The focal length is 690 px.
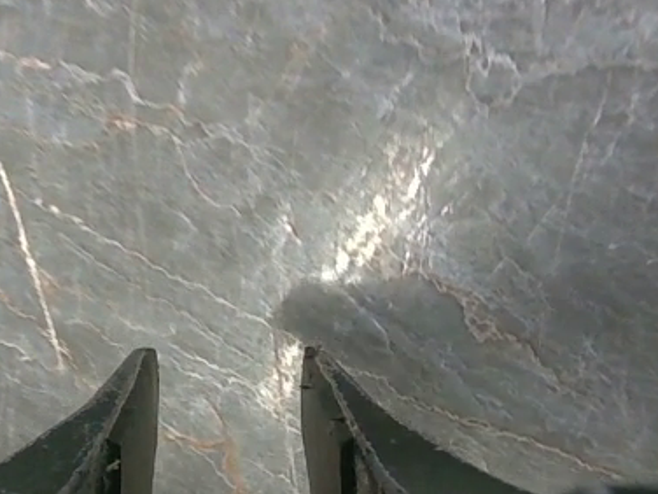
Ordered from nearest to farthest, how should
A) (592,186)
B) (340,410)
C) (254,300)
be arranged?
1. (340,410)
2. (592,186)
3. (254,300)

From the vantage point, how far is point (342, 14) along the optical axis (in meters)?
0.158

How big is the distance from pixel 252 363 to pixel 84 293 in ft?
0.194

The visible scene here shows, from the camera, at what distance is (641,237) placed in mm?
139

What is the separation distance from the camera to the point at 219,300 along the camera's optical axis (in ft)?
0.586

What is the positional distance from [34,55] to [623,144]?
0.518 feet

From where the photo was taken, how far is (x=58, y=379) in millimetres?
205

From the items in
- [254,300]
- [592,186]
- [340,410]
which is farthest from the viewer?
[254,300]

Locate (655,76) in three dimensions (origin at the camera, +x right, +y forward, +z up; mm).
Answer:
(60, 136, 31)

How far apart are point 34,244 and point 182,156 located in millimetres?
63

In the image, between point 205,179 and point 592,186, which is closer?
point 592,186

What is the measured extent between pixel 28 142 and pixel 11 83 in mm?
19

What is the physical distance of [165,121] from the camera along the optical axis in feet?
0.589

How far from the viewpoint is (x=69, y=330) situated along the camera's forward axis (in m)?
0.201

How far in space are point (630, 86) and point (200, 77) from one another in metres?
0.097

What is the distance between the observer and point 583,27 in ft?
0.459

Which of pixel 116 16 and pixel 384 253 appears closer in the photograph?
pixel 384 253

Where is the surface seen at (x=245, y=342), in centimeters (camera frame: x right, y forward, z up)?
(-2.2, 17.7, -2.5)

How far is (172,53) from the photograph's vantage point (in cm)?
17.7

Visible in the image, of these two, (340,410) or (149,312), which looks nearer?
(340,410)

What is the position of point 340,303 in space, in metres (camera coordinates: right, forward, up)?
(0.002, 0.165, -0.014)

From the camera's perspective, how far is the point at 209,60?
173 millimetres

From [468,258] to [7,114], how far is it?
0.144m
